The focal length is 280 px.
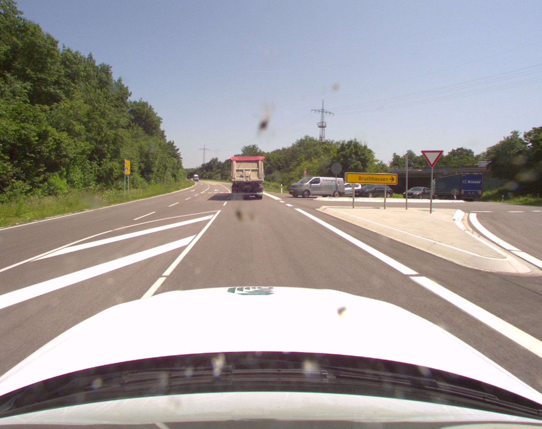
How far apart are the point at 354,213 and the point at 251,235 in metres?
5.55

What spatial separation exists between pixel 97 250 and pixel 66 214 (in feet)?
32.6

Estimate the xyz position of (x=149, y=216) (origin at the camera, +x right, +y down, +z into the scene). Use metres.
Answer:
(-5.35, 0.11, 12.10)

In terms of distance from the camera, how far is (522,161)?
54.2 metres

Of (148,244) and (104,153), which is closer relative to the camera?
(148,244)

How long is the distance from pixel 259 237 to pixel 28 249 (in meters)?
5.64

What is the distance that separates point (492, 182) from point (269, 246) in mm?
73255

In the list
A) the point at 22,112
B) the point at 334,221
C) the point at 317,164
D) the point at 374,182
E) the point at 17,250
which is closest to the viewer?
the point at 17,250

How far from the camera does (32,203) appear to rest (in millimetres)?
15392

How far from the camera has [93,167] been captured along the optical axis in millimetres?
23361

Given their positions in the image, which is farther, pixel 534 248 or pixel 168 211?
pixel 168 211

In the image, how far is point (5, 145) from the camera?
561 inches

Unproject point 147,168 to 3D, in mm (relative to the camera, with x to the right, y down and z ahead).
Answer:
(-19197, -7044, 41735)

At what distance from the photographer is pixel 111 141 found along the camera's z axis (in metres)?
27.2

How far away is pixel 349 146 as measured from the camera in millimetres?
42111

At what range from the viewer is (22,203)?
511 inches

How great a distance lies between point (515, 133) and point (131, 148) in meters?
64.8

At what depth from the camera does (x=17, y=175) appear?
16.5 meters

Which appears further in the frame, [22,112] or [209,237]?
[22,112]

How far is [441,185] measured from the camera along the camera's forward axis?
5373cm

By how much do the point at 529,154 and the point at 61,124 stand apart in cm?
6901

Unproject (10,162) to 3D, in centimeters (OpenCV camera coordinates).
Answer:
(-1787, -342, 1767)

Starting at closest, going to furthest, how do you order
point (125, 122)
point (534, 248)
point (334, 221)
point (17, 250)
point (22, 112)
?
point (17, 250)
point (534, 248)
point (334, 221)
point (22, 112)
point (125, 122)
